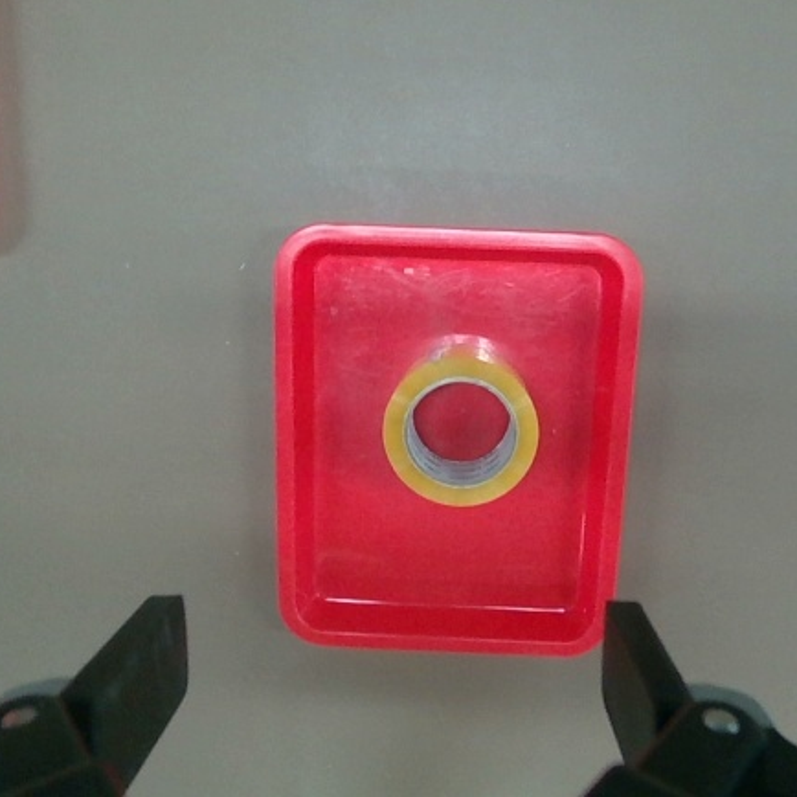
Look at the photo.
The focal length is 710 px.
if the hand moves 74cm straight ahead, does it still fall short of the red tray near (x=390, y=566)
Answer in JSON. -> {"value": false}
How big is the sideways gap from the hand to the tape near (x=454, y=483), and which way, in cm? Answer in JSON. Count right as positive. -> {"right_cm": 1.8}
The tape near (x=454, y=483) — how far ahead of the fingertips along the approach axis, in cm? Answer in JSON. -> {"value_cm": 35.2}
Say whether the red tray near (x=390, y=566) is left of the gripper. Answer in JSON. -> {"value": true}
